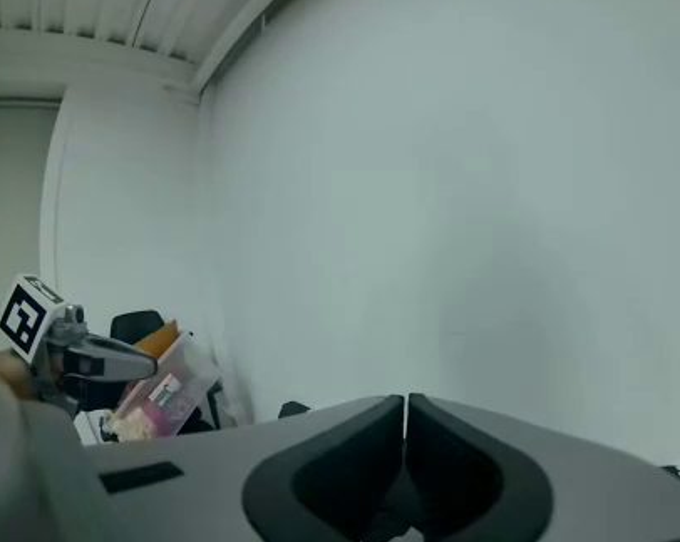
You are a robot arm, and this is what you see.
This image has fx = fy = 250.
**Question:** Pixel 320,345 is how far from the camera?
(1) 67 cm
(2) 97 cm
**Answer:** (2)

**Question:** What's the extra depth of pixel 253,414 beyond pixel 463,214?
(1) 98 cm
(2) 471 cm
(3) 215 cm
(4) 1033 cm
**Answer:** (1)

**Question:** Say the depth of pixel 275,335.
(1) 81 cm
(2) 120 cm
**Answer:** (2)

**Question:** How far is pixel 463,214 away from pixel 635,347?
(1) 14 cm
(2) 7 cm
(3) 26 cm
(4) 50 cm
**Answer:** (4)

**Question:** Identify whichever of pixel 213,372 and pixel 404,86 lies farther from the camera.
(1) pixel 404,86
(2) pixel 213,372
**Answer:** (2)

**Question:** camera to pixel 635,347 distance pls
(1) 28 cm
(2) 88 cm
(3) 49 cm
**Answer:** (1)

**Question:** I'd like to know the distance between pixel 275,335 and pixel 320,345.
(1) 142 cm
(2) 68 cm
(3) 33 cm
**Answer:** (3)

